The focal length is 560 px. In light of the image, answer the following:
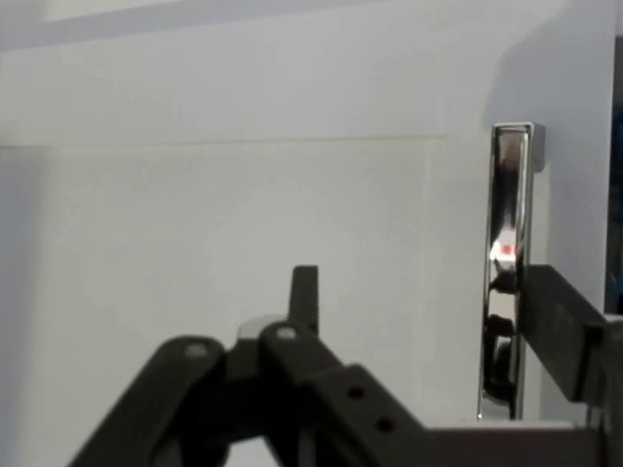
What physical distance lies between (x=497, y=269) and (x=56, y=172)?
244 millimetres

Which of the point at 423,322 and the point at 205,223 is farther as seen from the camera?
the point at 205,223

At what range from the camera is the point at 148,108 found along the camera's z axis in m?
0.285

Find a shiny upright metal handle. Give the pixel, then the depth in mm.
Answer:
(507, 211), 178 mm

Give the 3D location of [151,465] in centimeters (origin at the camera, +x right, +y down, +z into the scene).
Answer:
(-2.4, 3.5, 8.5)

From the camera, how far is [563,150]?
0.200 m

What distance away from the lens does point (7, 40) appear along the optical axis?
1.150 feet

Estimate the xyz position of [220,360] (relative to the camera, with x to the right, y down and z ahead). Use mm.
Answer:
(-18, 26, 113)

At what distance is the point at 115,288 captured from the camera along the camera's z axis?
11.36 inches

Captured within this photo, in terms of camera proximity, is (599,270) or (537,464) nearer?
(537,464)

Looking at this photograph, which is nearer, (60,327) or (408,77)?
(408,77)

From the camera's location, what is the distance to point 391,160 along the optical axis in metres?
0.230

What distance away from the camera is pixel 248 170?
259 millimetres

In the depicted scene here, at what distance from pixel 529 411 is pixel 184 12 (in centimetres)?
25.0

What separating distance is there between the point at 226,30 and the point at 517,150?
0.154 metres

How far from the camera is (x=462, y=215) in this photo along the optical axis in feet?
0.705

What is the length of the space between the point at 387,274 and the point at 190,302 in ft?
0.324

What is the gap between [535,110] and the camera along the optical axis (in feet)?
0.675
